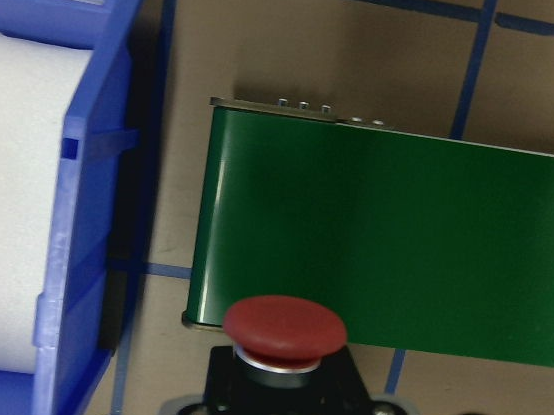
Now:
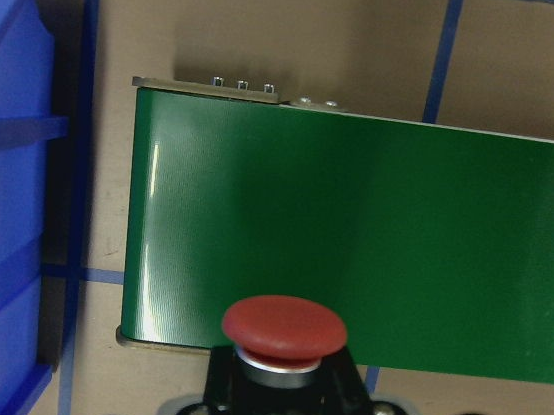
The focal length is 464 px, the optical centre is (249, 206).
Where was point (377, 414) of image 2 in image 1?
on the gripper
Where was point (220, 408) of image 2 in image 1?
on the gripper
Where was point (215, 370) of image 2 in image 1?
on the gripper
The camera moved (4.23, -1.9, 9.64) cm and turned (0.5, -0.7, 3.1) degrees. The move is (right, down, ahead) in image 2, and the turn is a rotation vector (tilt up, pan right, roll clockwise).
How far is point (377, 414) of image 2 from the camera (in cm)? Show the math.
In image 1: it moves with the camera, so can't triangulate
Depth by eye ≈ 11.2 cm
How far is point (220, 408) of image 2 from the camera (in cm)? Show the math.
In image 1: it moves with the camera, so can't triangulate
Depth by eye ≈ 11.8 cm
